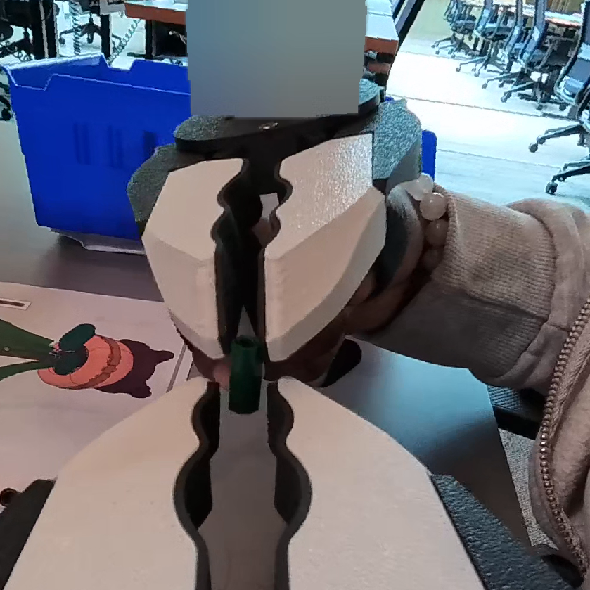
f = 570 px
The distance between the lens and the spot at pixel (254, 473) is 25 cm.
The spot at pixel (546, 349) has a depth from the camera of 28 cm.
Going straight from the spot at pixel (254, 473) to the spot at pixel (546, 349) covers 15 cm.
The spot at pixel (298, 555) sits 7 cm from the camera.
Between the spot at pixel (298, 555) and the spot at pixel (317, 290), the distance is 7 cm.
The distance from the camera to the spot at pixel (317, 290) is 13 cm.
